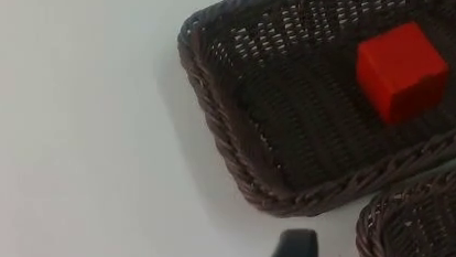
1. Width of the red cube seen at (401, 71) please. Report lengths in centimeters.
roughly 6.3 centimeters
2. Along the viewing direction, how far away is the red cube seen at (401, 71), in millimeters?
The camera is 486 millimeters from the red cube seen at (401, 71).
